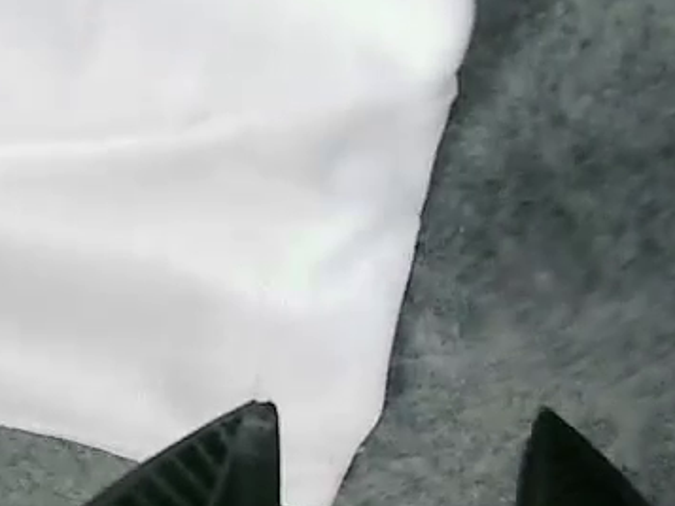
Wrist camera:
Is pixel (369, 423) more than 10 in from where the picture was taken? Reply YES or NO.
NO
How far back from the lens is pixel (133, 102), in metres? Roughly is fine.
0.16 m
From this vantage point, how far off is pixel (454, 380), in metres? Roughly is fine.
0.18 m
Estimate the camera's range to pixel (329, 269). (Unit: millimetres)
168 mm
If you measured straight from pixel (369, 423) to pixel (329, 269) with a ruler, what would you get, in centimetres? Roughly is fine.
4 cm
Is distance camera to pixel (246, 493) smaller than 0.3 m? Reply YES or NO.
YES
